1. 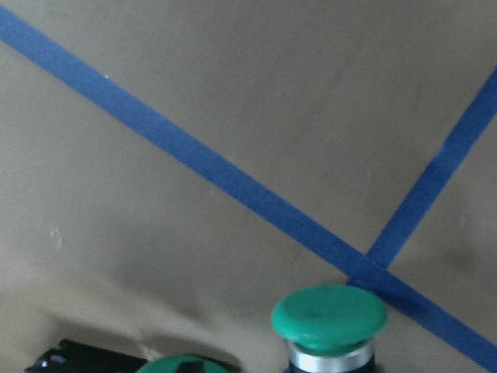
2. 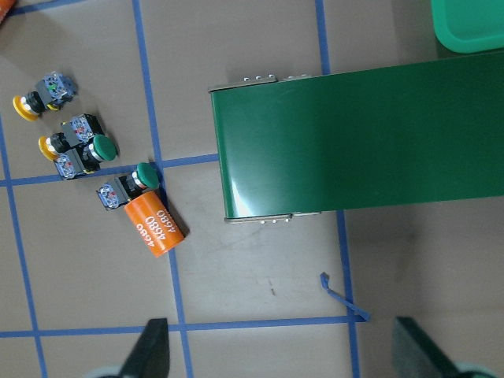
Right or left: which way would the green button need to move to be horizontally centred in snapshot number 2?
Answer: Right
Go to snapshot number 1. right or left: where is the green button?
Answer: Right
